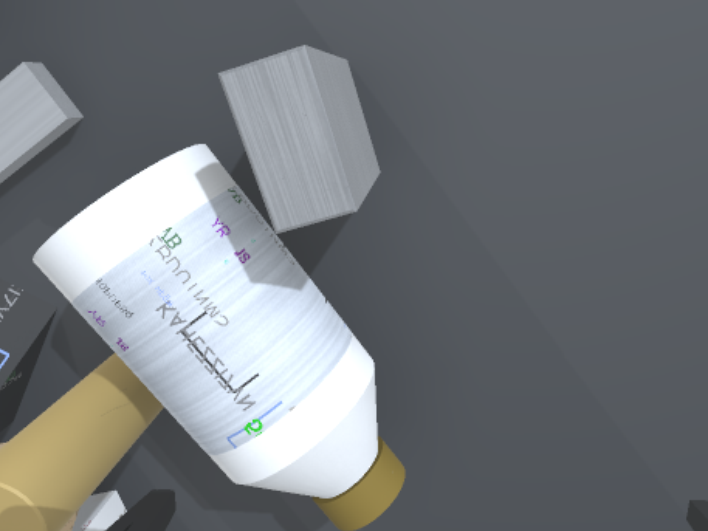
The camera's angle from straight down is 19°.
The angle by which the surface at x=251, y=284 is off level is 53°.
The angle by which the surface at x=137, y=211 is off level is 31°.
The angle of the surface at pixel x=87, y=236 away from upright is 86°.
